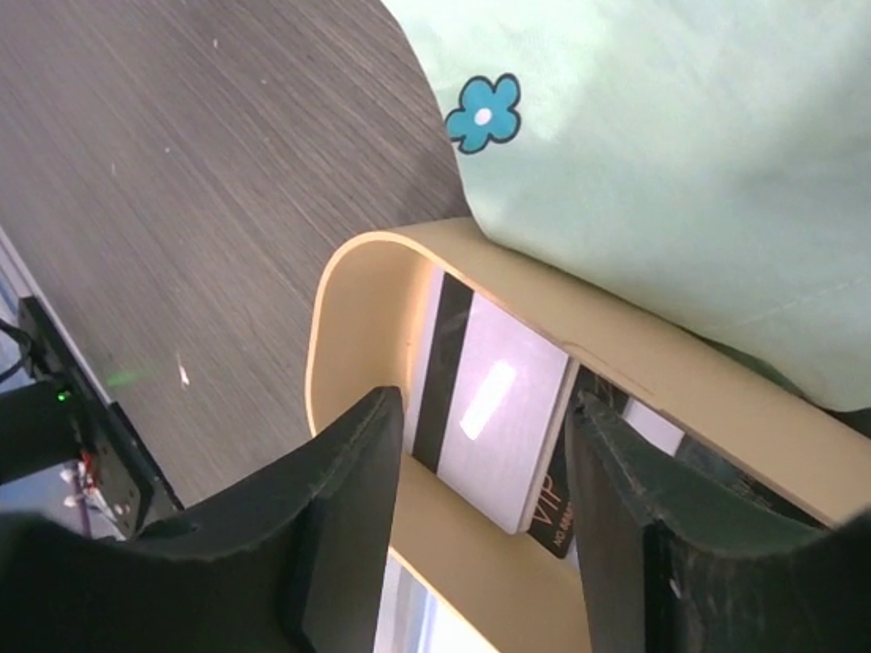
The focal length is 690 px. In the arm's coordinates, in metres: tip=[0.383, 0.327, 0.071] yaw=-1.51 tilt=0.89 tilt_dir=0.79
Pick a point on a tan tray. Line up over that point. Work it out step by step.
Tan tray: pixel (489, 571)
Spot straight below the gripper: (606, 347)
Error right in the picture ~ -0.025 m
Error up in the picture ~ -0.073 m
Picture right, in the arm's axes = (cos(yaw), sin(yaw)) = (cos(-1.51), sin(-1.51)) = (0.061, -0.998)
Picture up, in the arm's axes = (-sin(yaw), cos(yaw)) = (0.998, 0.061)
Move = error right * picture right + error up * picture up = -0.025 * (0.061, -0.998) + (-0.073) * (0.998, 0.061) = (-0.074, 0.020) m
New position = tip + move = (0.383, 0.327) + (-0.074, 0.020) = (0.309, 0.347) m
Length of the move = sqrt((-0.074)**2 + 0.020**2) = 0.077 m
Lined up before the move (within 0.02 m)? 0.077 >= 0.02, so no
